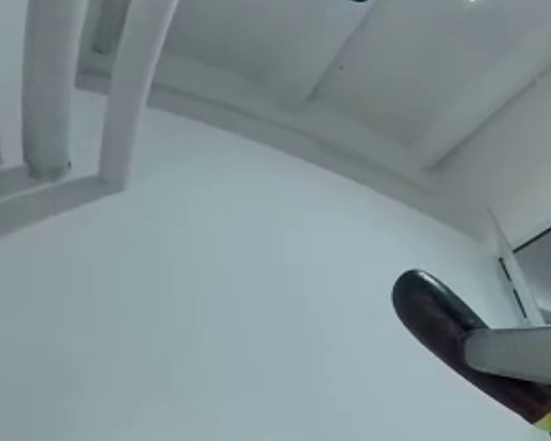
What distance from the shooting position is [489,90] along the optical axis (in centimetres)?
259.2

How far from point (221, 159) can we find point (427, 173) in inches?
102.30

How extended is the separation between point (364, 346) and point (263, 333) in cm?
44.4

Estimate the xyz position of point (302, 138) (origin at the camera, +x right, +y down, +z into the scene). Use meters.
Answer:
(0.191, -0.604, 2.321)

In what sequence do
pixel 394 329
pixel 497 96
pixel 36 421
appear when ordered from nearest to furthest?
pixel 36 421
pixel 394 329
pixel 497 96

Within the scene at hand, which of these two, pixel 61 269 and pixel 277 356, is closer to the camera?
pixel 61 269

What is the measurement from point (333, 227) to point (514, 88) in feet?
8.693

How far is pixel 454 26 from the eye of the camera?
7.092ft

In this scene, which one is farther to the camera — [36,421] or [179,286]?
[179,286]

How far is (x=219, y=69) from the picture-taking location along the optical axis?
229.4 cm

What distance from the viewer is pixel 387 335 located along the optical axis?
1.214 m

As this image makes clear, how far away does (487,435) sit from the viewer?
1116 mm

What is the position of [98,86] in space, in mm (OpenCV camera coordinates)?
(-956, -760, 1625)

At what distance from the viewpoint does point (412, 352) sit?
1.221 metres

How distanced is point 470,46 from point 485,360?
303.6cm

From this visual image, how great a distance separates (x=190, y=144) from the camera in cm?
137.0

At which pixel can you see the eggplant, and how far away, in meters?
(439, 323), 0.178 meters

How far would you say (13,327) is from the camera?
628mm
